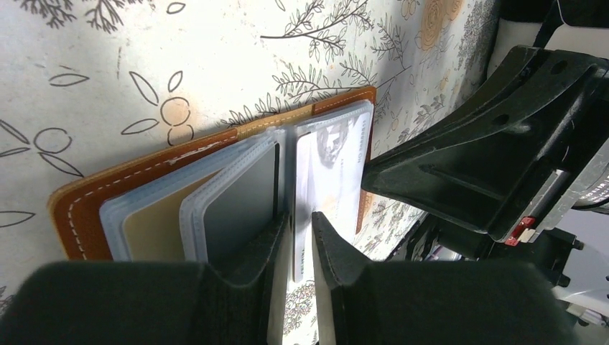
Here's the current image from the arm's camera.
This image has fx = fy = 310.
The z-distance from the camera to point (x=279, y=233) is 11.1 centimetres.
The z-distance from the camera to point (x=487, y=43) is 34.6 centimetres.
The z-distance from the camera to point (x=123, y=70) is 7.9 centimetres.
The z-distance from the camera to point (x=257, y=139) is 11.9 centimetres.
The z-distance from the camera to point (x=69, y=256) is 8.2 centimetres.
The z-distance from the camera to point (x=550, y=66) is 15.2 centimetres.
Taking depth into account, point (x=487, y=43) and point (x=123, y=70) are 38.8 centimetres apart.
